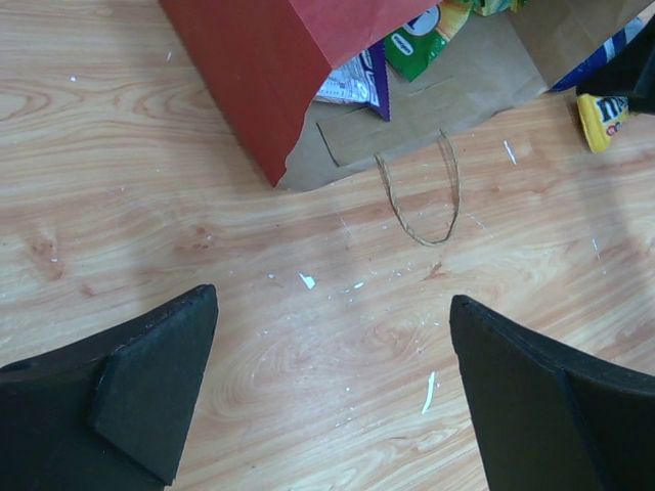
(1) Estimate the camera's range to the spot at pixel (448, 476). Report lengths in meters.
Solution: 0.322m.
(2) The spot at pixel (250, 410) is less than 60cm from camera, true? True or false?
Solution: True.
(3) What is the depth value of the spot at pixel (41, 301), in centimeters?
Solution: 23.6cm.
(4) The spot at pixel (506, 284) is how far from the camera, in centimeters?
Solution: 37.6cm.
